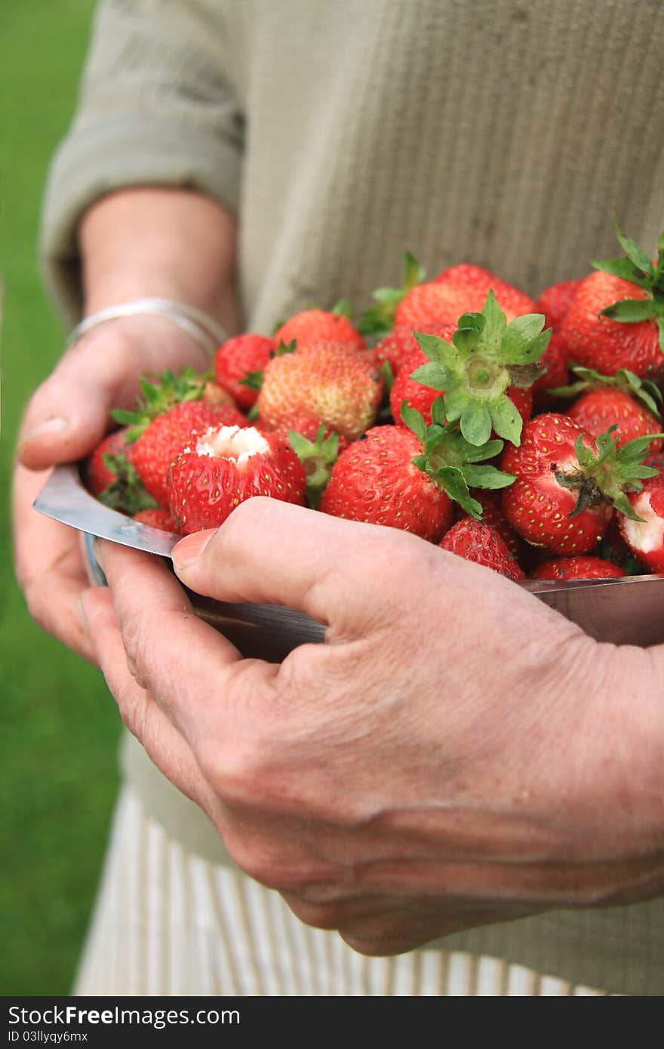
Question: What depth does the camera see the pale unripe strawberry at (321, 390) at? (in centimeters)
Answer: 37.3 cm

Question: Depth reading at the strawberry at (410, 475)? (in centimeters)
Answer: 34.5 cm

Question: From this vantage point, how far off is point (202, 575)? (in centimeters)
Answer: 31.9 cm

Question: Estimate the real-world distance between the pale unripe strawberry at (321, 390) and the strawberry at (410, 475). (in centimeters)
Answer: 4.4 cm

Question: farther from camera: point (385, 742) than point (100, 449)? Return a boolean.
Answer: false

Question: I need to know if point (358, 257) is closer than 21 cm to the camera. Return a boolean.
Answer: false

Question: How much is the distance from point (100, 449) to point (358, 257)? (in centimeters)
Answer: 12.0 cm

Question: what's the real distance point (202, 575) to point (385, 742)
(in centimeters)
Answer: 5.9 cm

